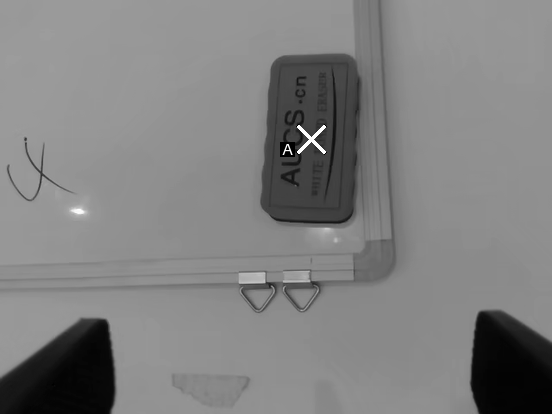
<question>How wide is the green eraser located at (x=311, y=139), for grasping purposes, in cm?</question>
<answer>5.6 cm</answer>
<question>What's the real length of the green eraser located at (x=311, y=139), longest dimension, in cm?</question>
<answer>10.9 cm</answer>
